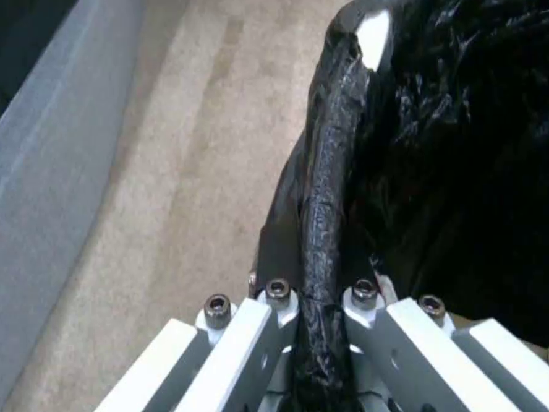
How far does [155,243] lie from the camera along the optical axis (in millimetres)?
521

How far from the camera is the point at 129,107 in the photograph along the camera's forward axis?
2.155 feet

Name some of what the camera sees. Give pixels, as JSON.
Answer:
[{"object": "black bag", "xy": [473, 174]}]

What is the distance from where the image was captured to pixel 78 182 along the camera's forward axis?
487mm

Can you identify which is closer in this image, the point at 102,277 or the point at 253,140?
the point at 102,277

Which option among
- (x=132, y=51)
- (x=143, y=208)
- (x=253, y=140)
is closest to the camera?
(x=143, y=208)

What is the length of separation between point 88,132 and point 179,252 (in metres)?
0.21

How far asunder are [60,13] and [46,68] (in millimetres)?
77

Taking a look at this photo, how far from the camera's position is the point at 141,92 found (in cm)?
67.8

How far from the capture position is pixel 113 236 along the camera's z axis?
52.6 centimetres

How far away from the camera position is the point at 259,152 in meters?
0.61

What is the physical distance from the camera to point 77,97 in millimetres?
474

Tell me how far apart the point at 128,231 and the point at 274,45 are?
47.8 cm

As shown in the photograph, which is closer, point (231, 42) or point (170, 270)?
point (170, 270)

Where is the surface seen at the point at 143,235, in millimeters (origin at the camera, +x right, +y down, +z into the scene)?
(-227, 38, 527)

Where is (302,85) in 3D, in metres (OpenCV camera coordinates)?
(0.063, -0.205, 0.695)

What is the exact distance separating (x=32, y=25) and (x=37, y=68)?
4.2cm

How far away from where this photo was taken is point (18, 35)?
391 mm
